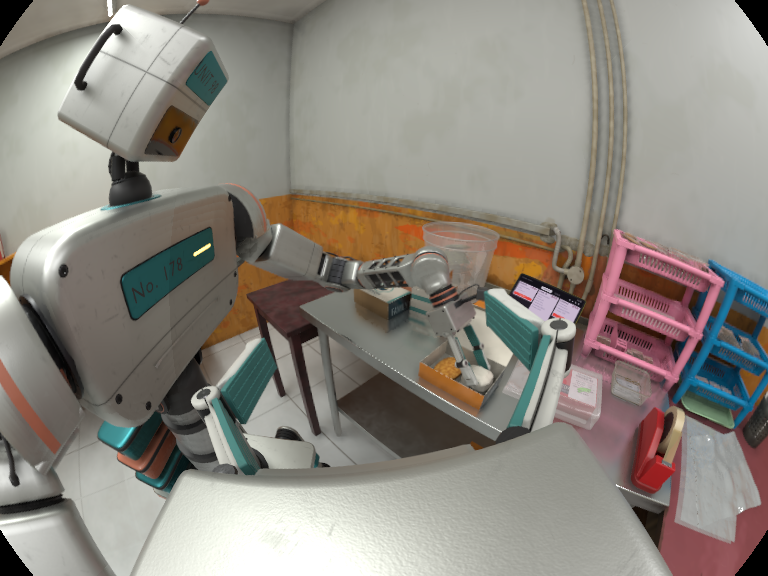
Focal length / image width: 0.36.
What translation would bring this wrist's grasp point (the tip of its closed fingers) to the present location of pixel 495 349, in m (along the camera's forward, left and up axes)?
(0.466, -0.286, -0.126)

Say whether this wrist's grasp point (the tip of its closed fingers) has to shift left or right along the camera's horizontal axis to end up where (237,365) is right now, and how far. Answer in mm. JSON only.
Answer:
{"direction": "left", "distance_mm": 77}

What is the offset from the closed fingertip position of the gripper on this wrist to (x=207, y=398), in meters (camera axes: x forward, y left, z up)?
(-0.065, 0.079, -0.025)

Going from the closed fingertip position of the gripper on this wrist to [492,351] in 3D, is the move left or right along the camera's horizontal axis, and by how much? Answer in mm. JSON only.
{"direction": "right", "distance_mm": 277}

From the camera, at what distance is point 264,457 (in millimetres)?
629

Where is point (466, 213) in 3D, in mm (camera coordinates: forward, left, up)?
(1080, -345, 312)

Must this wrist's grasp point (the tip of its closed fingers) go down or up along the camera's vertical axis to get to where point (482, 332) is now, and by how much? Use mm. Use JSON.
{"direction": "down", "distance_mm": 88}

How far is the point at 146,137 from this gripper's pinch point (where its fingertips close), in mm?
321

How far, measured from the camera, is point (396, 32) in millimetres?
952

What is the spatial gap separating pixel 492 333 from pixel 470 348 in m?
0.07

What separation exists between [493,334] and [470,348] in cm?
7.2

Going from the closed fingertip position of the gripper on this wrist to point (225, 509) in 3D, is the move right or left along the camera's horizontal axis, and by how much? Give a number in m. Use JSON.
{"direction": "left", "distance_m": 0.027}

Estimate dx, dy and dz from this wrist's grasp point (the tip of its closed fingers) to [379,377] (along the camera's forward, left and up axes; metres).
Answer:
(1.215, 0.018, -0.442)

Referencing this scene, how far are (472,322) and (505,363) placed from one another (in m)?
0.15

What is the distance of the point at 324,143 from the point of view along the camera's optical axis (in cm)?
158.7

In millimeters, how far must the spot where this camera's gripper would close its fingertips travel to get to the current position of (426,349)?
602

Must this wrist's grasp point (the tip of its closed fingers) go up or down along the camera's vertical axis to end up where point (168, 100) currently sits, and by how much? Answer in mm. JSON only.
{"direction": "up", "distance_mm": 232}

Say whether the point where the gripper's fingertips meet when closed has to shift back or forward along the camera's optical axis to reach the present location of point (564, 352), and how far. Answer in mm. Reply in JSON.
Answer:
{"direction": "back", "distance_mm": 73}

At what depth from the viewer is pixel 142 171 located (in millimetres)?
1147

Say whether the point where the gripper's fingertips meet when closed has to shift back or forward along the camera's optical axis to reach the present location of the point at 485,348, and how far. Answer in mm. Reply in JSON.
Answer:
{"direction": "forward", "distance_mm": 478}
